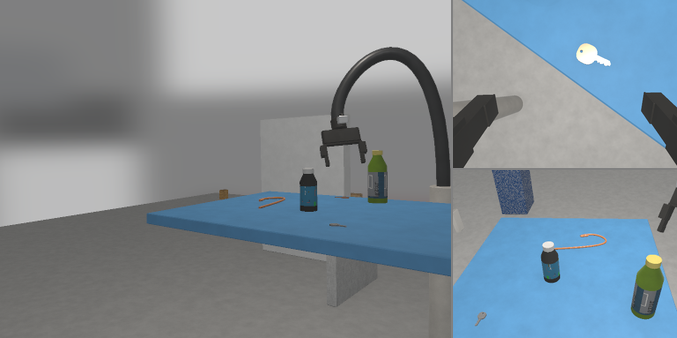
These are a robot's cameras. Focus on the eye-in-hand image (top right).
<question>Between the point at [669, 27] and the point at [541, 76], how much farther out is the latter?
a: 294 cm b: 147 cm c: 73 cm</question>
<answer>c: 73 cm</answer>
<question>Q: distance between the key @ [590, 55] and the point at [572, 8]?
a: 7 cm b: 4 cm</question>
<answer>a: 7 cm</answer>
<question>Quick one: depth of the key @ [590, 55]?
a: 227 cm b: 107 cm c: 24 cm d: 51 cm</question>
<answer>c: 24 cm</answer>
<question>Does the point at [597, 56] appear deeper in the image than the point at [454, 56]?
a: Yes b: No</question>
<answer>b: No</answer>
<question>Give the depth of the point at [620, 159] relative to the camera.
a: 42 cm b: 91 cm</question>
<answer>b: 91 cm</answer>
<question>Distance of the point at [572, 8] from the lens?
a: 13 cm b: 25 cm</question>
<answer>b: 25 cm</answer>
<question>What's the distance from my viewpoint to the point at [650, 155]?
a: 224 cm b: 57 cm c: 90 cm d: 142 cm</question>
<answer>c: 90 cm</answer>
